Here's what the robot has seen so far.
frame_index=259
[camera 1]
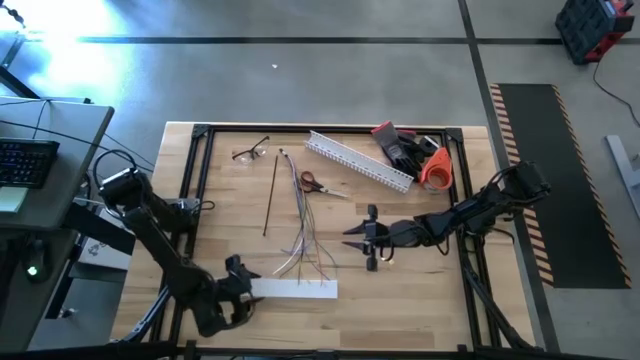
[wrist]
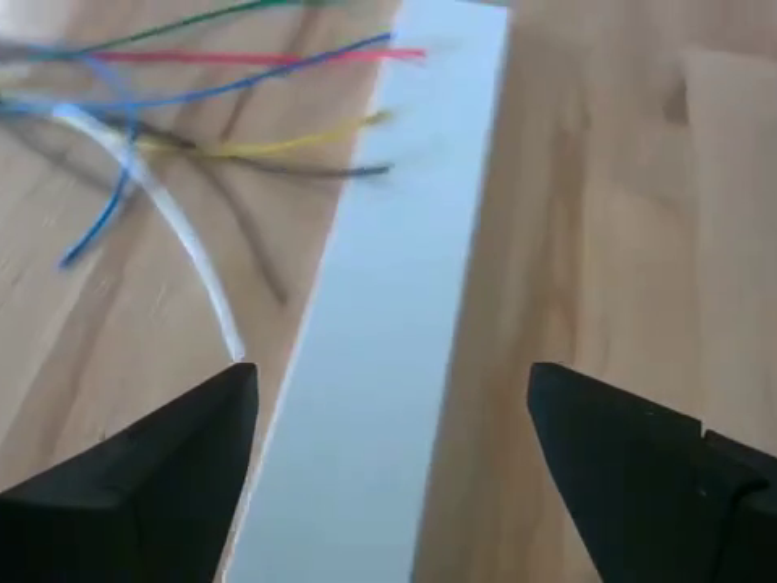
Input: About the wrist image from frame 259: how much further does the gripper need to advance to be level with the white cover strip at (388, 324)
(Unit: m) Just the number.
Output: 0.072
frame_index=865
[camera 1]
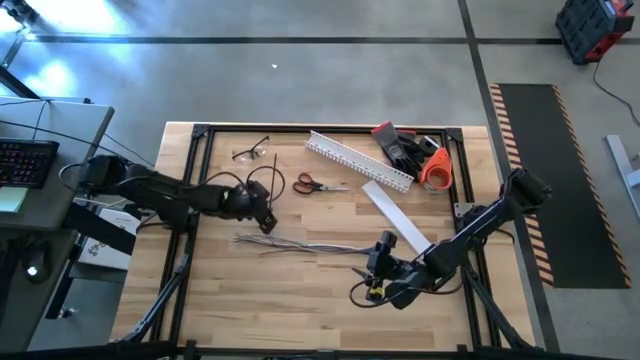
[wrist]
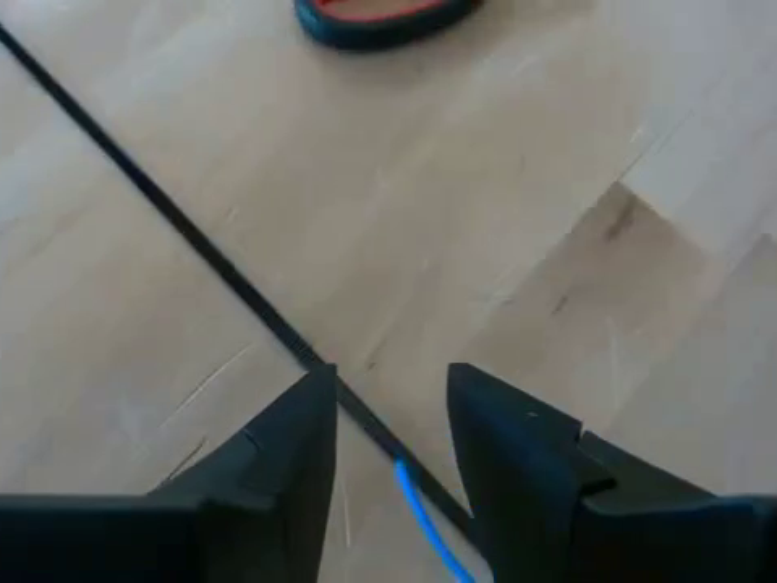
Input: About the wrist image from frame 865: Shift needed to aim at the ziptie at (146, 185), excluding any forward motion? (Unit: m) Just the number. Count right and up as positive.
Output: [-0.065, 0.034]
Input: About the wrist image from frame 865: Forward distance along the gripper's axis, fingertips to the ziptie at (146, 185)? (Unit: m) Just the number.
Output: 0.053
